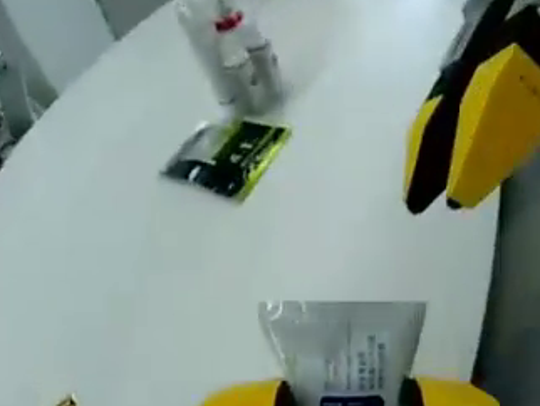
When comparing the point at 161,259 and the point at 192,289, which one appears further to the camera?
the point at 161,259

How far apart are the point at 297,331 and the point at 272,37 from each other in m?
0.627

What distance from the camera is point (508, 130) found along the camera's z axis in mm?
85

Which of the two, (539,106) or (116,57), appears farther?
(116,57)

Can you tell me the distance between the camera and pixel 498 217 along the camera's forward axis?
27.6cm

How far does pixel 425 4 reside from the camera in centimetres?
56.5

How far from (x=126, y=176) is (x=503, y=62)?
0.502 metres

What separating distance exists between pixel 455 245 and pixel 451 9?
508 mm

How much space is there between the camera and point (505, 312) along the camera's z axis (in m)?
0.220

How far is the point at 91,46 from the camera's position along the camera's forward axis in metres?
2.452

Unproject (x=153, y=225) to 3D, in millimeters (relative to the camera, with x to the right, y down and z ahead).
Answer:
(-141, 25, 410)

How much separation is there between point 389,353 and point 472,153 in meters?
0.067

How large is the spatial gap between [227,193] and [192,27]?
0.197 m

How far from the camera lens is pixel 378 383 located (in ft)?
0.317

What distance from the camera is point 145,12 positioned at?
285.1 cm

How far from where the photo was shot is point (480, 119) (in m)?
0.086

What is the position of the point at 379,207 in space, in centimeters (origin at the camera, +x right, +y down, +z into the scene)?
(10.1, 0.4, 31.7)

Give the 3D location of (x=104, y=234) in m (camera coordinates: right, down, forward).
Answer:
(-0.223, 0.038, 0.438)

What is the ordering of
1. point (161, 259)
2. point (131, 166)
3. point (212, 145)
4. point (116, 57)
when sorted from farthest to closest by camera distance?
point (116, 57)
point (131, 166)
point (212, 145)
point (161, 259)

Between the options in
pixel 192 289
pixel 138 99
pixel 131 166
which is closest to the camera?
pixel 192 289

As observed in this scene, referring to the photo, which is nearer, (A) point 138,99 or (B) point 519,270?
(B) point 519,270

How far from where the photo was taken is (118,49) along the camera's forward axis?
100.6 centimetres

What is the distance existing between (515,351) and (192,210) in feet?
1.147
